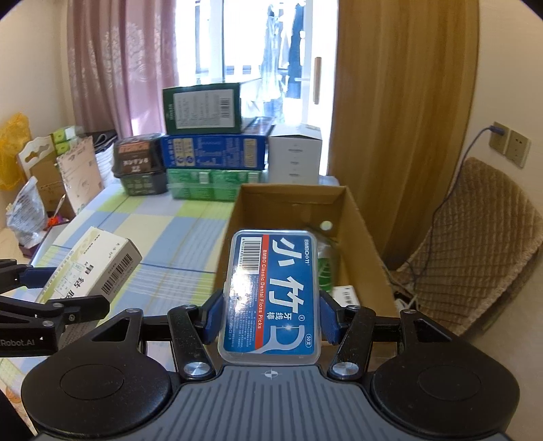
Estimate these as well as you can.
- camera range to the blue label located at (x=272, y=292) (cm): 13
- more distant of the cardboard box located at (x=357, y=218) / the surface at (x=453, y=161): surface at (x=453, y=161)
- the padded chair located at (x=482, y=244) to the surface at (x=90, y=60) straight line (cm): 244
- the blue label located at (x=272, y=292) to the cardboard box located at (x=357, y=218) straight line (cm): 33
